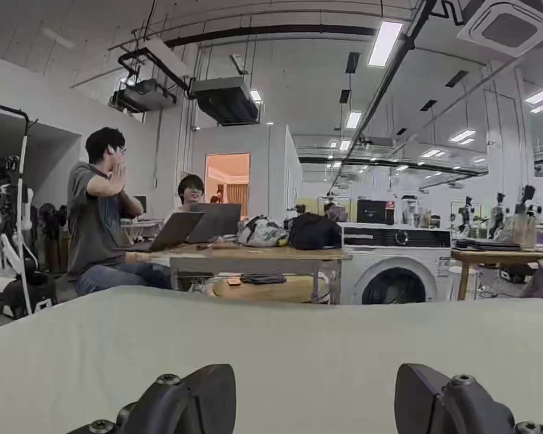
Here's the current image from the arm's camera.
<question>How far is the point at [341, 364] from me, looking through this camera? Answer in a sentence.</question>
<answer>Looking through the camera, the point at [341, 364] is about 49.1 centimeters away.</answer>
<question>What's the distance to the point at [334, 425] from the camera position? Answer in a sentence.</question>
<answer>The image puts the point at [334, 425] at a depth of 30.5 centimeters.</answer>
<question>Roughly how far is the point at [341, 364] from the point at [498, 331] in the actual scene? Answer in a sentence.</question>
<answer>The segment joining the point at [341, 364] and the point at [498, 331] has a length of 51.5 centimeters.</answer>
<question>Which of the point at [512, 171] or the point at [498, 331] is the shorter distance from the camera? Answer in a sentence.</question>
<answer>Weighing the point at [512, 171] against the point at [498, 331] for camera distance, the nearer is the point at [498, 331].</answer>
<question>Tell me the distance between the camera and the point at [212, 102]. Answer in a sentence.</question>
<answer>The distance from the camera to the point at [212, 102] is 512.1 centimeters.</answer>
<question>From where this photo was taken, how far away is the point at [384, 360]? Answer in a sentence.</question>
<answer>The distance from the camera to the point at [384, 360] is 48.9 centimeters.</answer>
